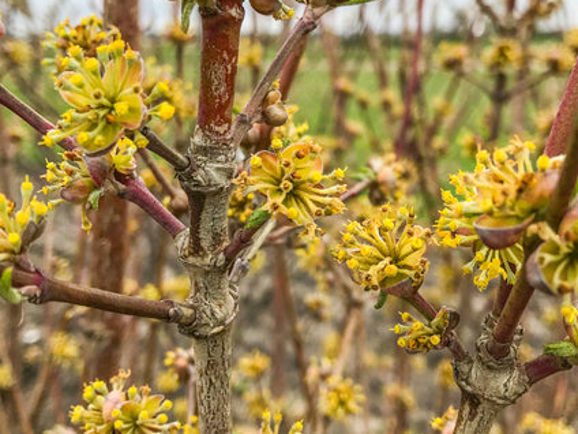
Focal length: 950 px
In the real world, the longest dimension of the reddish branch located at (97, 298) is about 0.03 meters.
